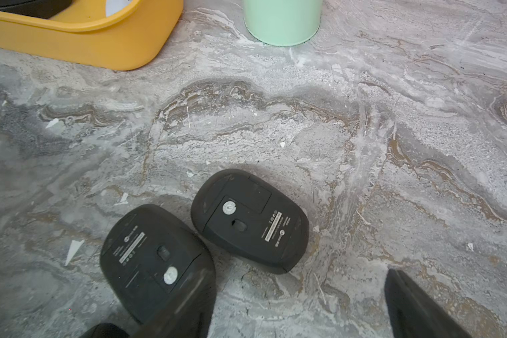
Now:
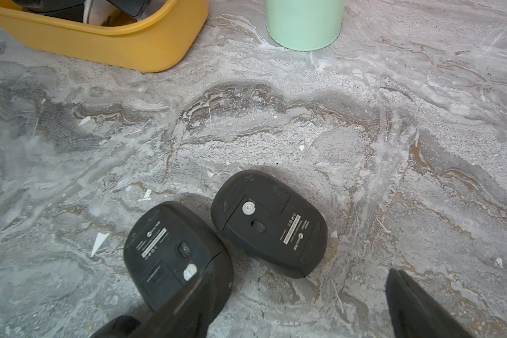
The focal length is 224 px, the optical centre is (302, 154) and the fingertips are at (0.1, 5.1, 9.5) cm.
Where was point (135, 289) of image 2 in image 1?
[114, 295]
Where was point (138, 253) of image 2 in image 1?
[116, 258]
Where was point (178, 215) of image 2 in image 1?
[157, 218]
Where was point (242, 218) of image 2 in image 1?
[223, 217]
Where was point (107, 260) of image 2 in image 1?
[83, 267]
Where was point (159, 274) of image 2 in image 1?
[139, 279]
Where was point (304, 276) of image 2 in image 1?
[287, 271]
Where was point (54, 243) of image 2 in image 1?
[24, 253]
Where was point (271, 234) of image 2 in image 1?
[252, 233]
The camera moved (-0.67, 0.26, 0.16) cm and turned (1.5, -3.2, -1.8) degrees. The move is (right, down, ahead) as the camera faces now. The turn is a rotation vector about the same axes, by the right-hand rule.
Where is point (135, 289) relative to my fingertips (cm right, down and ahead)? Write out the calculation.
Same point in image 1: (114, 295)
Lens distortion: small
Without the rotation = (114, 295) rotated by (-1.5, 3.2, 1.8) degrees = (127, 291)
Disparity in x = 127 - 135 = -8 px, too small to triangulate
Depth by eye ≈ 18.5 cm
Right of the camera ≈ -13.7 cm
Down from the camera ≈ 10.4 cm
From the fingertips = (right, down, depth) - fingertips = (-13.7, 10.4, 18.5) - (0.1, 5.1, 9.5) = (-13.8, 5.3, 9.0) cm
If I closed now, would that point be between the fingertips? no
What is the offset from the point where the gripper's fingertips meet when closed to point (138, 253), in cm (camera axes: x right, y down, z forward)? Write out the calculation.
Same point in image 1: (116, 258)
Lens distortion: small
Without the rotation = (116, 258) rotated by (-1.5, 3.2, 1.8) degrees = (131, 255)
Disparity in x = 131 - 138 = -7 px, too small to triangulate
Depth by eye ≈ 16.8 cm
Right of the camera ≈ -12.2 cm
Down from the camera ≈ 6.9 cm
From the fingertips = (right, down, depth) - fingertips = (-12.2, 6.9, 16.8) - (0.1, 5.1, 9.5) = (-12.3, 1.8, 7.3) cm
If I closed now, would that point be between the fingertips? no
